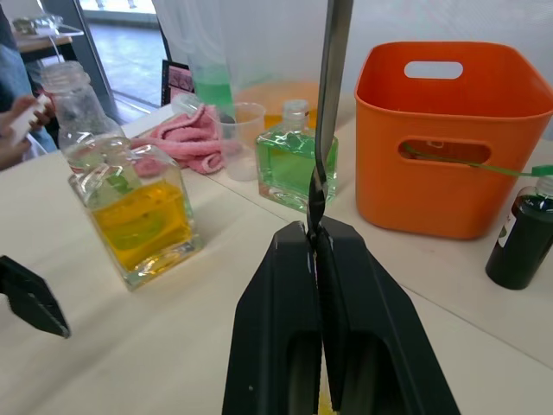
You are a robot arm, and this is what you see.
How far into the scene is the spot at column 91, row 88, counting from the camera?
~32 centimetres

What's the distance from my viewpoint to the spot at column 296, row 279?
~7 centimetres

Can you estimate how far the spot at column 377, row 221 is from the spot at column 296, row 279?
~33 centimetres

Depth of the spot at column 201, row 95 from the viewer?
~64 centimetres

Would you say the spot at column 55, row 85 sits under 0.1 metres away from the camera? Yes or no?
no

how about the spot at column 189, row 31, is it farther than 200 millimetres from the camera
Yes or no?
yes

